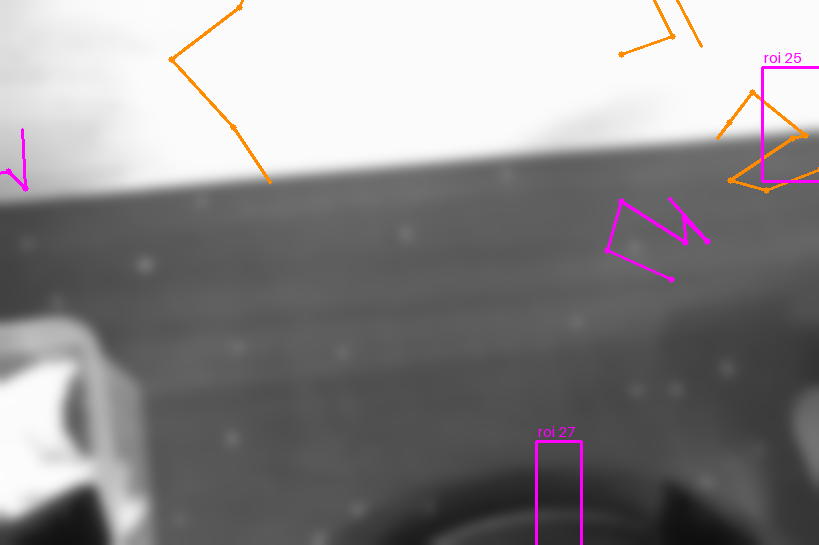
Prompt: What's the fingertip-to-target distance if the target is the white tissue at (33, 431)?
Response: 11.0 in.

